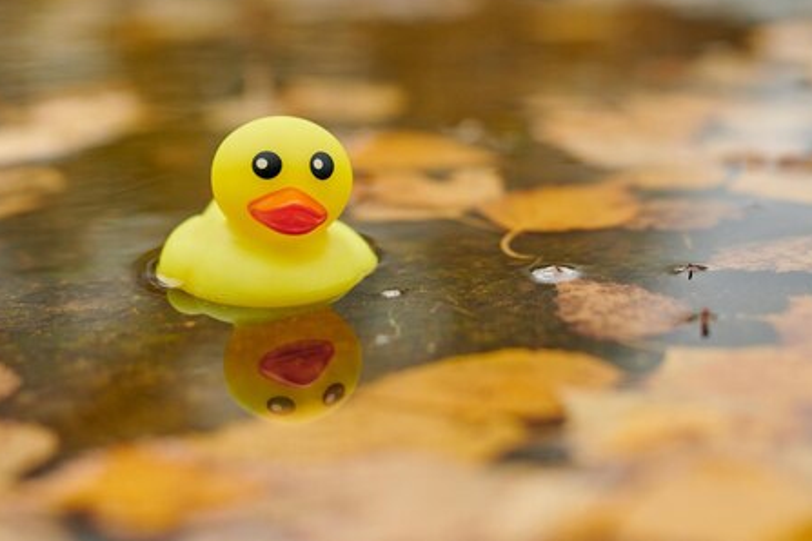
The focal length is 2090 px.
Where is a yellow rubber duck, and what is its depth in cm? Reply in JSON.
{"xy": [271, 222], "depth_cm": 48.4}
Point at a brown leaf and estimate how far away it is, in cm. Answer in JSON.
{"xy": [140, 489], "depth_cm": 40.5}
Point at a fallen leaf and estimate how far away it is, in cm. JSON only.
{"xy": [493, 383], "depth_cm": 43.9}
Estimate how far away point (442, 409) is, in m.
0.430
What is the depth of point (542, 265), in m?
0.507
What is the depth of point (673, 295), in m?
0.483
